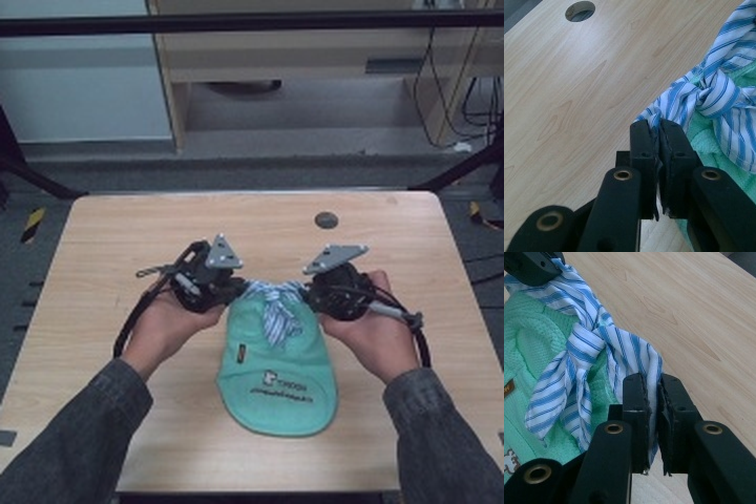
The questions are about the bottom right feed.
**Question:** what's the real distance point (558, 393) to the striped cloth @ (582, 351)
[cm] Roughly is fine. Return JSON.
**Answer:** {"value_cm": 3}

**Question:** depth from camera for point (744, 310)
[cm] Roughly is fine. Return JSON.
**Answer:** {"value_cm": 33}

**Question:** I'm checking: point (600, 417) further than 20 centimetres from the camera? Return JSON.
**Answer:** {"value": false}

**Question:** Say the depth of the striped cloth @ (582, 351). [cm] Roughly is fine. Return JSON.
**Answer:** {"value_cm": 10}

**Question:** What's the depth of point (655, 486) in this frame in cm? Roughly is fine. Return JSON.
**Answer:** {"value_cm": 21}

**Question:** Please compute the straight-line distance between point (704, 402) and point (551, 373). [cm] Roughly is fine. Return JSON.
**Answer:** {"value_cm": 18}

